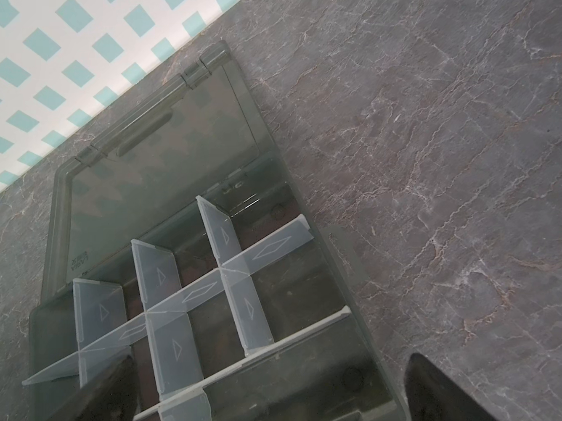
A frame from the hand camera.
Question: What is the forward (approach-axis) distance from the jaw tips to the grey organizer box at (192, 290), in centimeters?
Answer: The grey organizer box at (192, 290): 11.6 cm.

Question: Would a move to the left bring the gripper in line with the grey organizer box at (192, 290)? Reply YES or NO.
Answer: YES.

